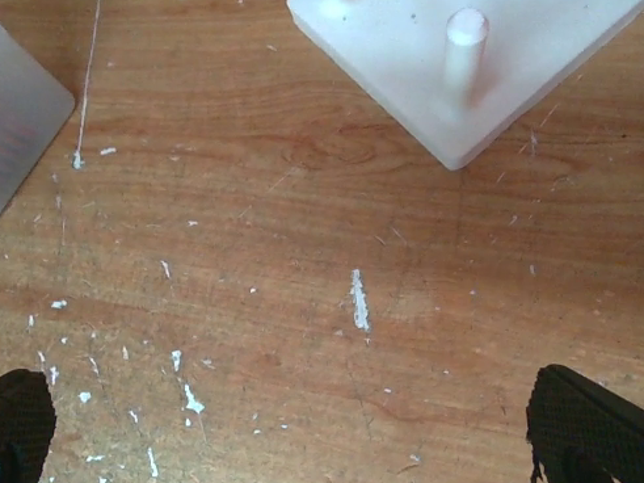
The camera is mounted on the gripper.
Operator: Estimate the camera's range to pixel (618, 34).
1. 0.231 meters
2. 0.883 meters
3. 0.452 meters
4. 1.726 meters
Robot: 1.
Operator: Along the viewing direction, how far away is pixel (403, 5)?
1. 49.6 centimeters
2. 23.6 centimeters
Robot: 2.
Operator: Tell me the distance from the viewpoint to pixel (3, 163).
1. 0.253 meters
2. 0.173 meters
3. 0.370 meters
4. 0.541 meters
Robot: 1.
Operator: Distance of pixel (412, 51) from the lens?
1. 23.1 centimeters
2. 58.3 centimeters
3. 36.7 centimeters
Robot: 1.
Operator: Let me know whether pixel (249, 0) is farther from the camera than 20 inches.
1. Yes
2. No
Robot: 2.
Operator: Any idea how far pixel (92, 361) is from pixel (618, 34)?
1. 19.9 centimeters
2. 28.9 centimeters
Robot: 2.
